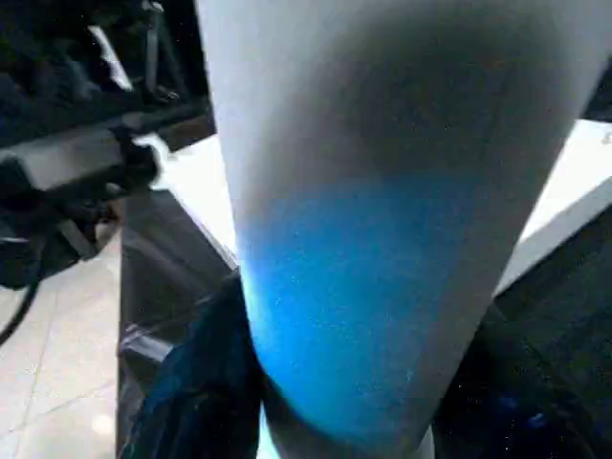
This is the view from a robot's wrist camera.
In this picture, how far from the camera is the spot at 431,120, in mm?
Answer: 39 mm
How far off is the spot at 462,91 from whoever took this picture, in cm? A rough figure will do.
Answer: 4 cm
